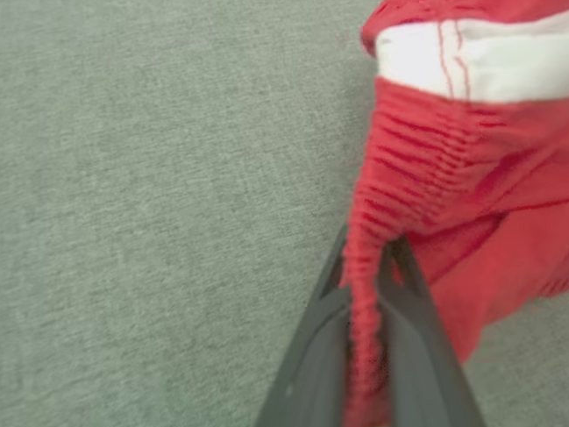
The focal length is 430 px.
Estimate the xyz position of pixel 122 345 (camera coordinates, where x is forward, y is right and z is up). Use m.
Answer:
(0.135, -0.047, -0.039)

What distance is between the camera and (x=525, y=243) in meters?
0.109

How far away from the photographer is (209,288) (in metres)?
0.141

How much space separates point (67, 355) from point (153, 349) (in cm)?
2.5

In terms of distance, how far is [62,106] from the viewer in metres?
0.185

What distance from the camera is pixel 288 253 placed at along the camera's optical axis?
0.145m

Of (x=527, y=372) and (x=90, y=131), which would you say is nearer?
(x=527, y=372)

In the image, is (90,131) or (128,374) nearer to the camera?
(128,374)

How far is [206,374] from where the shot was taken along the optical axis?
130mm

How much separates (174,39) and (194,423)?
0.531 ft

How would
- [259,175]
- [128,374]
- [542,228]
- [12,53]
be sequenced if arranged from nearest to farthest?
1. [542,228]
2. [128,374]
3. [259,175]
4. [12,53]

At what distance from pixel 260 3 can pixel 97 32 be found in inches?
3.00

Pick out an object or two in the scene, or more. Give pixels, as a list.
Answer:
- gathered elastic waistband (408,159)

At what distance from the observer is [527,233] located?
10.9 cm

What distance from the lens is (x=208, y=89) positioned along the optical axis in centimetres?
18.4

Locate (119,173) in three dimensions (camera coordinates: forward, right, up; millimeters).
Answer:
(165, -58, 14)

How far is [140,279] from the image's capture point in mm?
144

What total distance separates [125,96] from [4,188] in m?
0.055
